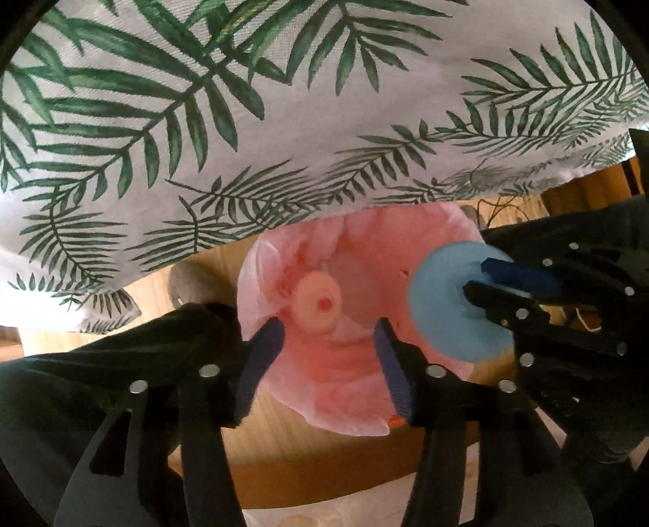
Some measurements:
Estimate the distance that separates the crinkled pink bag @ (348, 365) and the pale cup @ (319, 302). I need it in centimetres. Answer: 12.6 cm
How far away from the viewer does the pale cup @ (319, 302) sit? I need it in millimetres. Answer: 450 mm
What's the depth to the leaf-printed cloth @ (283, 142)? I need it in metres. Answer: 0.101 m
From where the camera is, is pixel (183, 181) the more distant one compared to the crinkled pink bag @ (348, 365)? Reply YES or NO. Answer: NO
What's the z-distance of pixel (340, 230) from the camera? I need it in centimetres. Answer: 37.3 cm
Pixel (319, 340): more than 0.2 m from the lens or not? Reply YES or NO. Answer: YES
